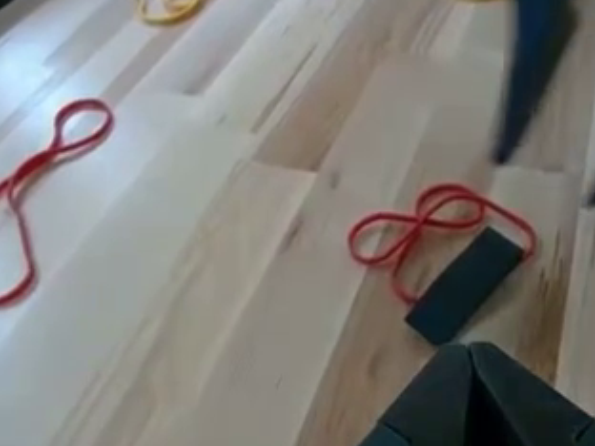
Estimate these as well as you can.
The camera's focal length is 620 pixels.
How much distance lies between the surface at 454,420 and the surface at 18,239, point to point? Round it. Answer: 29 cm
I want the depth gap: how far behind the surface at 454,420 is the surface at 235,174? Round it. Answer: 26 cm
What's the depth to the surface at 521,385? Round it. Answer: 8 cm
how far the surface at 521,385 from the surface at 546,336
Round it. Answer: 17 cm
